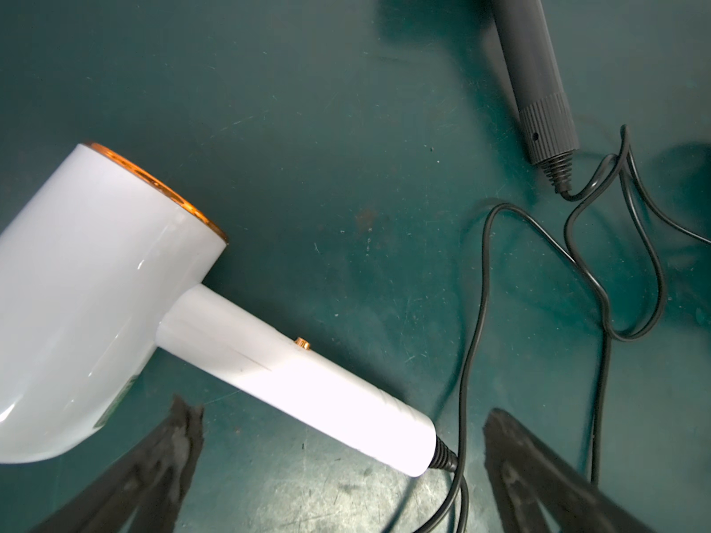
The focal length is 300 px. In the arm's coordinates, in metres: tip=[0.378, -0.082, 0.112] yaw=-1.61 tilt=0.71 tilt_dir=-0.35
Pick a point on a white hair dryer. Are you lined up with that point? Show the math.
White hair dryer: at (71, 304)
Going straight down, the gripper lands at: (310, 387)
Gap right in the image ≈ -0.093 m
Gap up in the image ≈ 0.036 m
Image right, in the arm's axes = (cos(yaw), sin(yaw)) = (cos(-1.61), sin(-1.61)) = (-0.039, -0.999)
Image up, in the arm's axes = (-sin(yaw), cos(yaw)) = (0.999, -0.039)
Move = gap right × image right + gap up × image up = -0.093 × (-0.039, -0.999) + 0.036 × (0.999, -0.039) = (0.040, 0.092) m
Target = tip + move = (0.378, -0.082) + (0.040, 0.092) = (0.418, 0.010) m
Length of the move = √(0.040² + 0.092²) = 0.100 m
Lined up (within 0.02 m)? 0.100 ≥ 0.02, so no
